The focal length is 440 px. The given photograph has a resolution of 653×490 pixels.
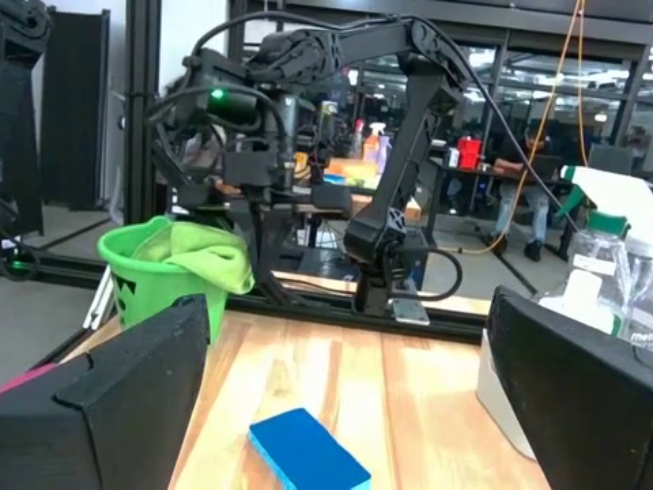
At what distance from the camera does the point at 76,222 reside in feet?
11.860

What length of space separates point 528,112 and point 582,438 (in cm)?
510.5

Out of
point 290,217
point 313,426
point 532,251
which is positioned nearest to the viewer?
point 313,426

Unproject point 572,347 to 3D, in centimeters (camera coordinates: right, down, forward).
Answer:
(4.2, 1.8, 7.7)

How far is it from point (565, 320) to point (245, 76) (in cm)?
44.2

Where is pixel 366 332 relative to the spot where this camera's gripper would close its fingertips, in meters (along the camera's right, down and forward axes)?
(0.051, 0.112, 0.547)

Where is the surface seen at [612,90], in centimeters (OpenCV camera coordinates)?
(290.4, -156.6, 448.7)

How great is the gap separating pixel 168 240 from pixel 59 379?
529 millimetres

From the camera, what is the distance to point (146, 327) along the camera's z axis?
8.4 centimetres

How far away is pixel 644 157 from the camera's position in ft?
15.331

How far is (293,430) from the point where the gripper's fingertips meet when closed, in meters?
0.349

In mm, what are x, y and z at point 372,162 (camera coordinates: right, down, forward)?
(233, -424, 2275)

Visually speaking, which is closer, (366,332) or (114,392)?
(114,392)

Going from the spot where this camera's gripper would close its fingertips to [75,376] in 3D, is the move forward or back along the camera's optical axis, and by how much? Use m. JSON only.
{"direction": "back", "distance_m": 0.045}

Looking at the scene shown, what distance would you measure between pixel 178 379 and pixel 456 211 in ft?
15.767

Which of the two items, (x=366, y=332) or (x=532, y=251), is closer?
(x=366, y=332)

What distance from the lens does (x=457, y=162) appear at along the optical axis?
3.882 meters

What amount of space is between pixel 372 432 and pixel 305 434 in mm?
75

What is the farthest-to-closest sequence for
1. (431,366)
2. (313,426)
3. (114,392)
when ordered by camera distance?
(431,366), (313,426), (114,392)

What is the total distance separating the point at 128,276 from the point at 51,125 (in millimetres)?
3866

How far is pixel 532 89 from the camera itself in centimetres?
448.8

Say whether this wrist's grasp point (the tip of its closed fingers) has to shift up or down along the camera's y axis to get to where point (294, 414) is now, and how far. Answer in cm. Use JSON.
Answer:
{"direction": "down", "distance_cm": 15.2}

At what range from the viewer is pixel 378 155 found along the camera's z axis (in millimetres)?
2332

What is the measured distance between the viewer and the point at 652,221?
42.6 cm

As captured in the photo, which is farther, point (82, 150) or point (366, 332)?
point (82, 150)

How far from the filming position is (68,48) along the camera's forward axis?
3392 mm

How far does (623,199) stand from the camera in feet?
1.387
